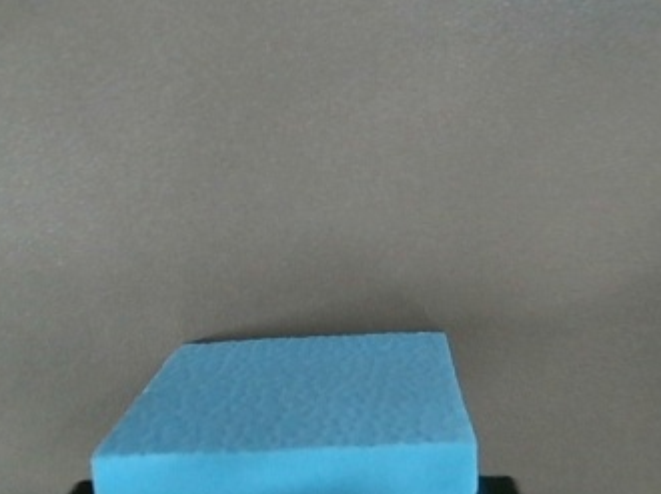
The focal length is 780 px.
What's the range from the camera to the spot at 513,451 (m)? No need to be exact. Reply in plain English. Maybe 0.18 m.
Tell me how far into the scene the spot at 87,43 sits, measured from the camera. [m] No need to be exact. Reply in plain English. Its depth is about 0.17 m.
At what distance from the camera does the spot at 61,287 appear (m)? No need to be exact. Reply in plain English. The spot at 61,287 sits about 0.18 m away.
